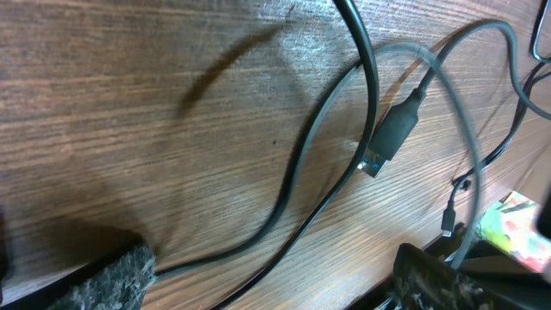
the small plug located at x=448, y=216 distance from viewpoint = 0.287 m.
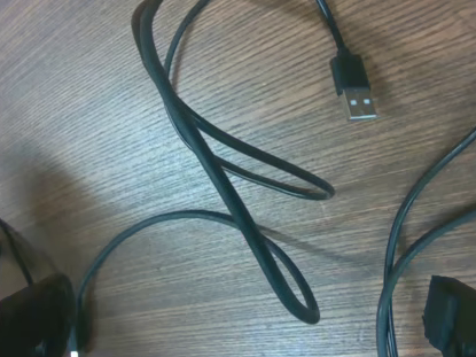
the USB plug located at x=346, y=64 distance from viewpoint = 0.158 m.
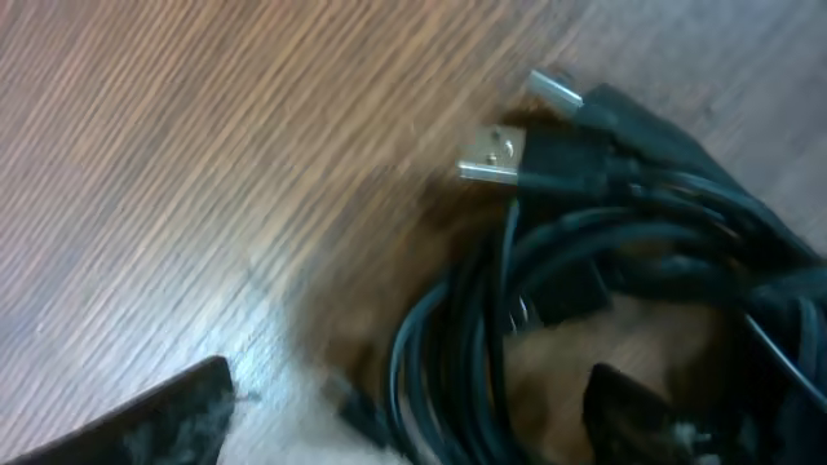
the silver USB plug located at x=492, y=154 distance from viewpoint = 0.108 m.
